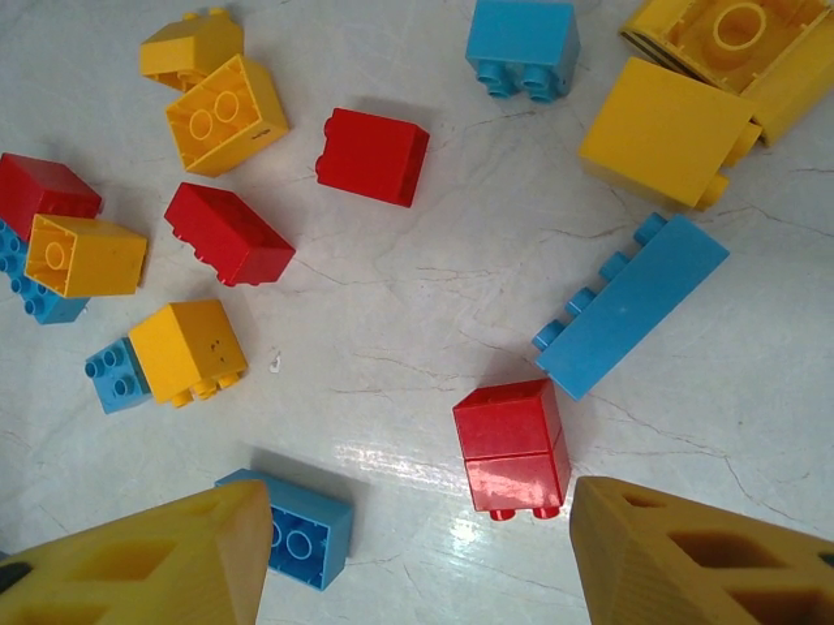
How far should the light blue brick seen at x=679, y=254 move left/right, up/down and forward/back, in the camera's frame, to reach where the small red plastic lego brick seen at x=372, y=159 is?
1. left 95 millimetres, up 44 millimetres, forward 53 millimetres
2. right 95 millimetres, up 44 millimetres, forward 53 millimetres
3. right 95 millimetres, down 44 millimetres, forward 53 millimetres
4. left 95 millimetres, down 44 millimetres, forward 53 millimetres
1
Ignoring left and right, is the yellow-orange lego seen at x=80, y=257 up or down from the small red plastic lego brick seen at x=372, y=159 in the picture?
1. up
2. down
2
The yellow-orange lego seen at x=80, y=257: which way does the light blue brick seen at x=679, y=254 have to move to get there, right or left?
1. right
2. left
2
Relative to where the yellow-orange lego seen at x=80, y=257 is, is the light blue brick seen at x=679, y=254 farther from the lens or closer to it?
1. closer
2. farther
1
